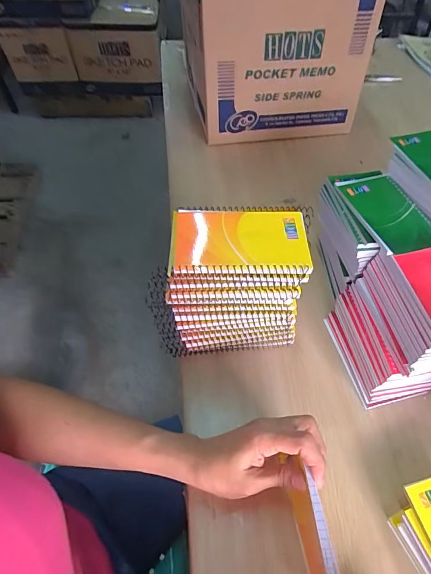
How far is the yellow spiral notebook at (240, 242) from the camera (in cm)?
37.3
